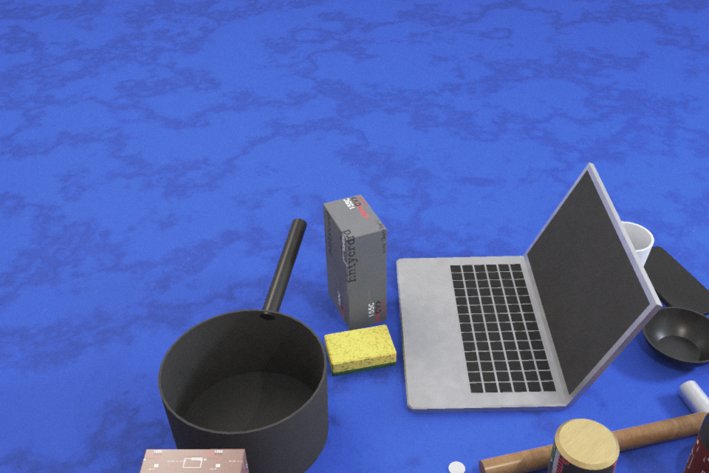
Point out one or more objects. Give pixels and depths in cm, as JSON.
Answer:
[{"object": "box", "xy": [356, 261], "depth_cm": 103.6}, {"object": "bowl", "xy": [679, 336], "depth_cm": 107.8}]

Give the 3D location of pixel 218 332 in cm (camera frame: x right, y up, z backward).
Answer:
(-17.7, -12.5, -98.7)

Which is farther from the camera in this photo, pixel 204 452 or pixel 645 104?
pixel 645 104

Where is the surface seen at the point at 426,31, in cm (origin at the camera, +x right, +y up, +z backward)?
(19.0, 54.2, -200.3)

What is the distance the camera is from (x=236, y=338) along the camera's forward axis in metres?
1.004

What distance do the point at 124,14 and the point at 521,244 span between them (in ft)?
4.736

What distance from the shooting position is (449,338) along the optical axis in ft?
3.527

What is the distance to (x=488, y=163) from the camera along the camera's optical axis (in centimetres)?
146.9

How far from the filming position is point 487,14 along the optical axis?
208.8cm

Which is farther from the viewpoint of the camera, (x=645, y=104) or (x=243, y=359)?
(x=645, y=104)

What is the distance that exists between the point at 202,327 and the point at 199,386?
9.3cm

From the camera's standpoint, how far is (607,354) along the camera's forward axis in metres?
0.928

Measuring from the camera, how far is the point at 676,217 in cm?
131.3

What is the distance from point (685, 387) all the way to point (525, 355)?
206 mm

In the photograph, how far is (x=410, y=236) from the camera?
4.231 feet

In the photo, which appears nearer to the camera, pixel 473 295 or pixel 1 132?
pixel 473 295

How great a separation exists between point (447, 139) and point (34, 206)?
807 mm

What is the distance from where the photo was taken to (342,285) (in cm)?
108.6
